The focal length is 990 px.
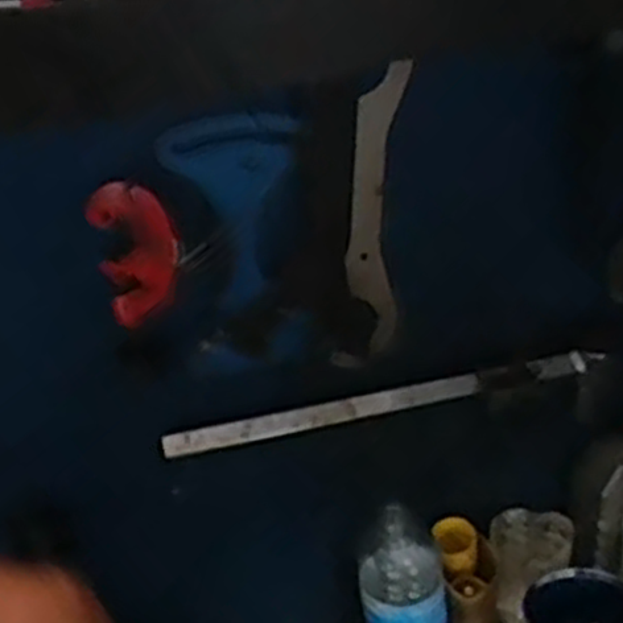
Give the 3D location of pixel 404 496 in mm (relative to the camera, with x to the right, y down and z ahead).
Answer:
(78, 157, 846)

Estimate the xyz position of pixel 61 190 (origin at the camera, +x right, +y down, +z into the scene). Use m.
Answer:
(-0.164, -0.079, 0.644)

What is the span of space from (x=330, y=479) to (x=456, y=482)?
123mm

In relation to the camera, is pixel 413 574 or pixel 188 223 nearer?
pixel 188 223

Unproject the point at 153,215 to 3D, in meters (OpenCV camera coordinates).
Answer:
(-0.108, -0.065, 0.673)

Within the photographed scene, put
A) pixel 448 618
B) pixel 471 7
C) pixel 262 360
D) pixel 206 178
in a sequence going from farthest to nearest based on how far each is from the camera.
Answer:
pixel 448 618
pixel 262 360
pixel 206 178
pixel 471 7

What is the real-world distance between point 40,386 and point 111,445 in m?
0.07

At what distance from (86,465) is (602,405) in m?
0.45

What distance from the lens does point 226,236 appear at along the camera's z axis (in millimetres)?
706

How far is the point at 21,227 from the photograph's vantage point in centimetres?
65.4

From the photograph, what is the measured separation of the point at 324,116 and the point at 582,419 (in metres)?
0.39

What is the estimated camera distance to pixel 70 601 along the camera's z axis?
36.7 centimetres

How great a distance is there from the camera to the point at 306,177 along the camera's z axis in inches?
27.91

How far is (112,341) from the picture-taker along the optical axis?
706 mm

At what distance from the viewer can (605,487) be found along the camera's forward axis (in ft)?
2.92

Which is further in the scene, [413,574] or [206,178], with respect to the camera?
[413,574]

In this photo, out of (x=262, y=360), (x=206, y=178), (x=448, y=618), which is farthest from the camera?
(x=448, y=618)

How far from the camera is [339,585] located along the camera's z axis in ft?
2.87

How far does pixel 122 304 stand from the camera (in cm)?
69.4

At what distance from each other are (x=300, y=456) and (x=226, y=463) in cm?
6.0

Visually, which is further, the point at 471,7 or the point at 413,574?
the point at 413,574

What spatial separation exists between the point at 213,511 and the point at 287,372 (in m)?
0.13

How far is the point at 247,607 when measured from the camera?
845 millimetres
